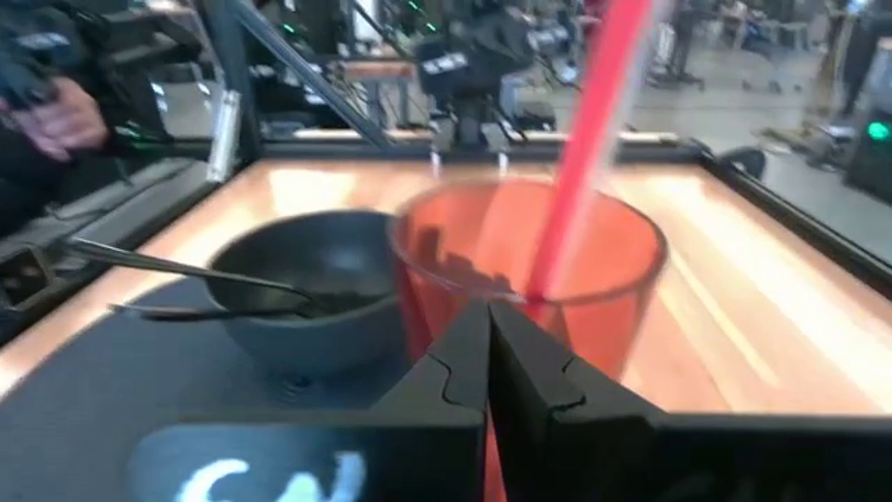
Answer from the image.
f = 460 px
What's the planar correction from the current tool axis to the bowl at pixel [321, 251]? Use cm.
left: 10.7 centimeters, down: 7.5 centimeters

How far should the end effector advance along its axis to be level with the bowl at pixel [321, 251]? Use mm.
238 millimeters

